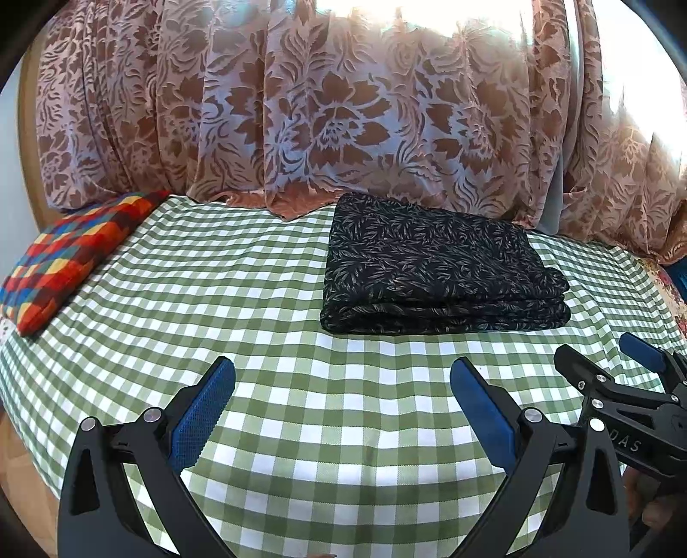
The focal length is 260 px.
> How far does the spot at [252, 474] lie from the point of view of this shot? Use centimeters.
around 13.4 centimeters
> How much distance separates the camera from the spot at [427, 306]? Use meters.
around 0.222 meters
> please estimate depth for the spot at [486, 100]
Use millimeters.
around 323 millimeters
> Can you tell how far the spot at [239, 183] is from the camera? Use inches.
around 18.6 inches
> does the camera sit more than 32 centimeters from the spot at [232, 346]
no
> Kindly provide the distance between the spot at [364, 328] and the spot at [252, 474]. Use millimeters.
around 156 millimeters
